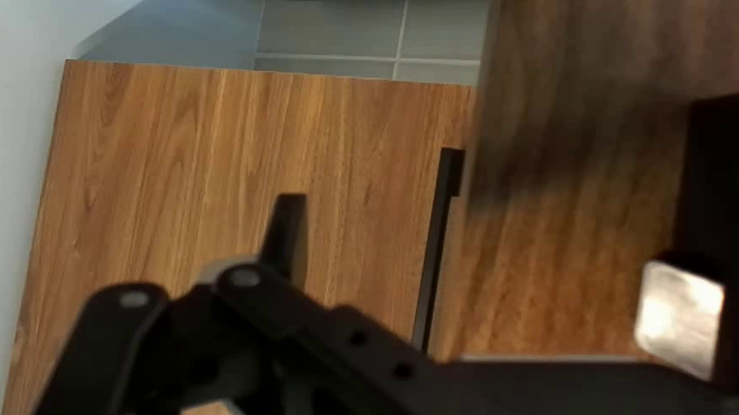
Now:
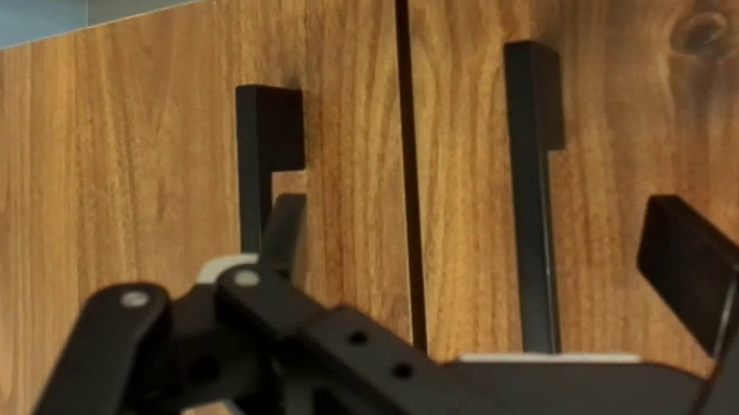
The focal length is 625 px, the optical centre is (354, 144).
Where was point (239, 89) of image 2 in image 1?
[444, 149]
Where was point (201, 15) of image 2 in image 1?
[416, 90]
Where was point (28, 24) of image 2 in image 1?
[223, 15]
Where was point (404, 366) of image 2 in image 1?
on the gripper
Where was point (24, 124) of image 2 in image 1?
[279, 123]
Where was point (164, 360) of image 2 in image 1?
on the gripper
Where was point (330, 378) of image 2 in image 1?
on the gripper
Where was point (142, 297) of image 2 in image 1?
on the gripper
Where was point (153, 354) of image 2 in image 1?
on the gripper
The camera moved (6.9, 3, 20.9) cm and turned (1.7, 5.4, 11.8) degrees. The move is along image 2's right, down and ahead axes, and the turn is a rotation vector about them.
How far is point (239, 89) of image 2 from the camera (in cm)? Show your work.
Match in image 1: (444, 149)
Lens distortion: small
With the camera's turn undone = (444, 149) rotated by (-1.7, -5.4, -11.8) degrees = (386, 155)
Shift in x = 386 - 239 = 147 px
Pixels from centre = 386 - 354 = 32 px
Depth = (focal length * move right - pixels from centre * move ahead) / shift = (625 * 6.9 - 32 * 20.9) / 147 = (4312.5 - 668.8) / 147 = 3643.7 / 147 = 24.8 cm
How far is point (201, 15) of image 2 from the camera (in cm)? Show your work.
Match in image 1: (416, 90)
Lens distortion: small
With the camera's turn undone = (416, 90) rotated by (-1.7, -5.4, -11.8) degrees = (347, 103)
Shift in x = 347 - 201 = 146 px
Pixels from centre = 347 - 354 = -7 px
Depth = (focal length * move right - pixels from centre * move ahead) / shift = (625 * 6.9 - (-7) * 20.9) / 146 = (4312.5 - (-146.3)) / 146 = 4458.8 / 146 = 30.5 cm
